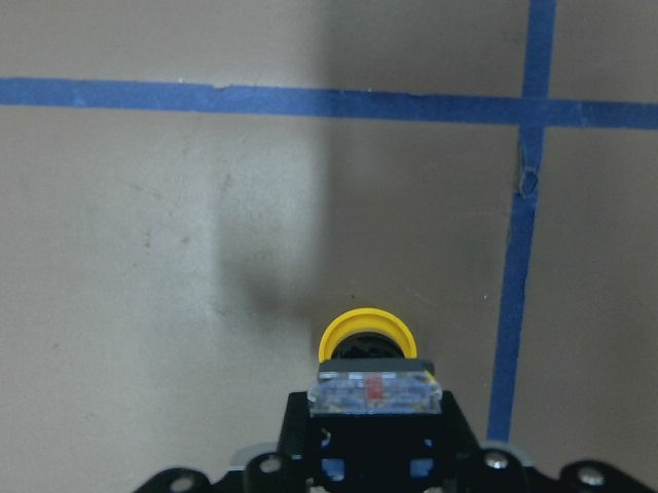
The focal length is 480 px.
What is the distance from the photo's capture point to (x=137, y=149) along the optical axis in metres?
0.181

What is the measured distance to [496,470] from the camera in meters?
0.108

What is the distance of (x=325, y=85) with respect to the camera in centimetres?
17.9

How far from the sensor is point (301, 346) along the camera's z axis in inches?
7.82

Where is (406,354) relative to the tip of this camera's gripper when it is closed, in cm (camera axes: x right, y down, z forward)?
(1.7, -1.5, 2.8)

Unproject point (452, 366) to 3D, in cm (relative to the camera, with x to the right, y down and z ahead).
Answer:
(5.1, 5.0, 20.3)

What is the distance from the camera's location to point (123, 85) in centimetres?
17.6

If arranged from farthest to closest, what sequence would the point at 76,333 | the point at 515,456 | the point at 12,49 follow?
1. the point at 76,333
2. the point at 12,49
3. the point at 515,456

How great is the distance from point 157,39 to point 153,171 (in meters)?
0.048

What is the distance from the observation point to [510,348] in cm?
20.2

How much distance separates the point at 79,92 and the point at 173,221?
0.057 m

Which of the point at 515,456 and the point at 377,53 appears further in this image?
the point at 377,53

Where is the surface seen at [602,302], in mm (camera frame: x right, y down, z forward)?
(114, 23, 200)

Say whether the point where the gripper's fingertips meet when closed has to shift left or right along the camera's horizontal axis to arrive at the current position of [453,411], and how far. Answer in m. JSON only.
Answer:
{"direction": "right", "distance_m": 0.023}

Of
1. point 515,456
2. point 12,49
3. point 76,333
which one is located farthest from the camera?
point 76,333

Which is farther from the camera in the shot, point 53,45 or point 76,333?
point 76,333

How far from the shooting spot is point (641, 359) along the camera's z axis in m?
0.205

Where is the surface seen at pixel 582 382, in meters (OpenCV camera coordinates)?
(0.109, 0.058, 0.206)

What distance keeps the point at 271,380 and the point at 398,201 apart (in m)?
0.091

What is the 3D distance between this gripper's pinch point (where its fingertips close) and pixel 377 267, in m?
0.060

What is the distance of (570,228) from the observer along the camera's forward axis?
193 millimetres

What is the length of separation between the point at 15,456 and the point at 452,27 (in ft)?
0.821

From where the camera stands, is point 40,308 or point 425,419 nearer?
point 425,419

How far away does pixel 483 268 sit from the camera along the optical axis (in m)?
0.195

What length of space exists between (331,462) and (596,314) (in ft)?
0.441

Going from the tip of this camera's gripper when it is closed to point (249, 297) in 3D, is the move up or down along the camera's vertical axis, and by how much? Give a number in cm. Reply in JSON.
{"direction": "up", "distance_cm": 3.8}

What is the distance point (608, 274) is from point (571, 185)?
1.64 inches
